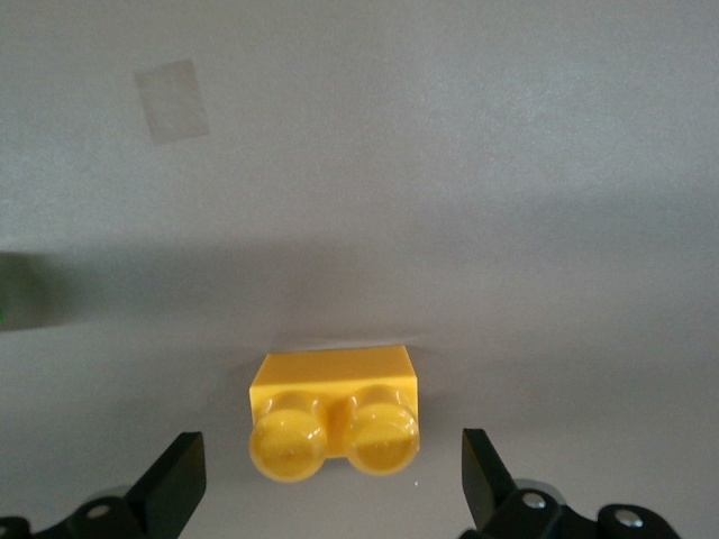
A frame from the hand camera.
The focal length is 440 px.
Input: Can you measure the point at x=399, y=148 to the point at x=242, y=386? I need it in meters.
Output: About 0.125 m apart.
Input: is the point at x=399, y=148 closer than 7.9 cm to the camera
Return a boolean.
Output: false
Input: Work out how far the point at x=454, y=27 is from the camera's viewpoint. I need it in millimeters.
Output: The depth is 176 mm.
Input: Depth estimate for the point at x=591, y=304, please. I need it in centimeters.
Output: About 19.8 cm.
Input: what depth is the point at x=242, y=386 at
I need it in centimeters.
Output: Looks like 19.5 cm.
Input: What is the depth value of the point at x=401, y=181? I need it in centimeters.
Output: 18.4 cm, roughly.
